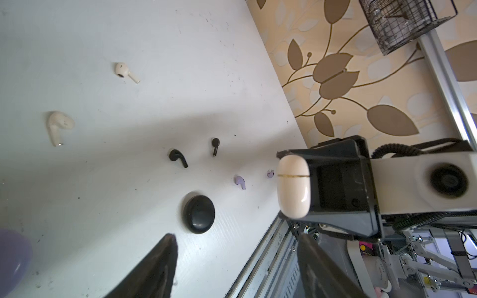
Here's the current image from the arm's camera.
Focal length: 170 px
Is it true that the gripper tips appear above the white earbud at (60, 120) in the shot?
no
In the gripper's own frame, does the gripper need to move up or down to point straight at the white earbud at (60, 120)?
up
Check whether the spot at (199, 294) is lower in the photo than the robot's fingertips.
yes
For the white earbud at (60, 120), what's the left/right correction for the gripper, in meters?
0.182 m left
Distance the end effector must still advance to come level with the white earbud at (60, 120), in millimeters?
106 mm
